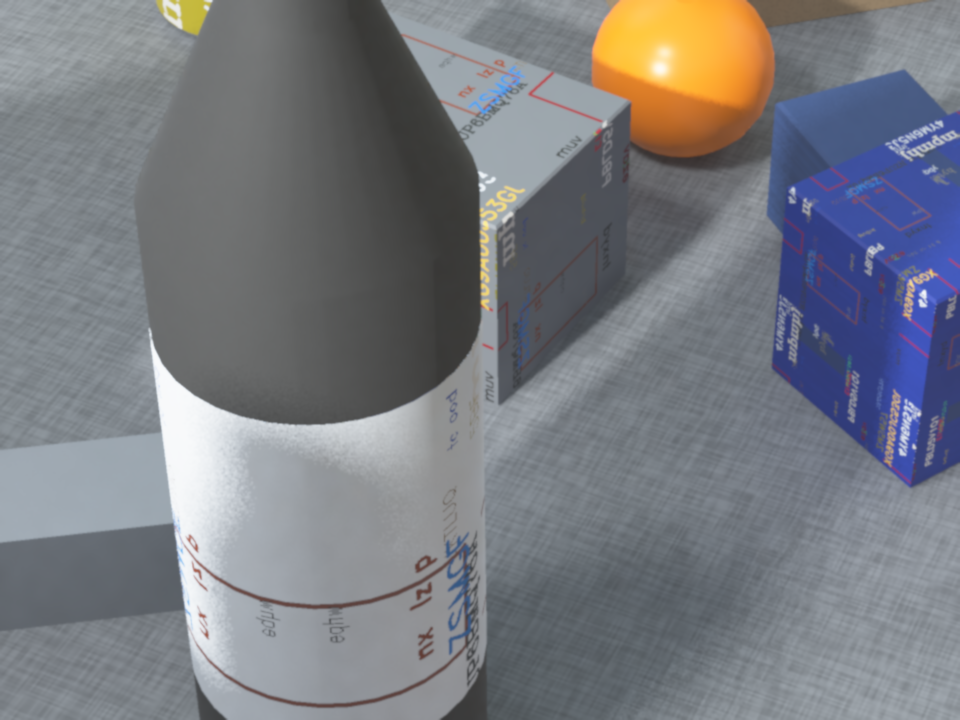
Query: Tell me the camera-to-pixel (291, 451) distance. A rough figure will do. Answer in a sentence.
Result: The depth is 563 mm.
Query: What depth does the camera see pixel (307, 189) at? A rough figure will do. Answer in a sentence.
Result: I'd say 526 mm.
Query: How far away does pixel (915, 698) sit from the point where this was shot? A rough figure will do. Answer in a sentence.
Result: I'd estimate 694 mm.
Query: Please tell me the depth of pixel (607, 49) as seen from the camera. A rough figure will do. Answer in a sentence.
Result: That's 852 mm.
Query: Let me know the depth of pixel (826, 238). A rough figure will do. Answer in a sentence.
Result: It's 740 mm away.
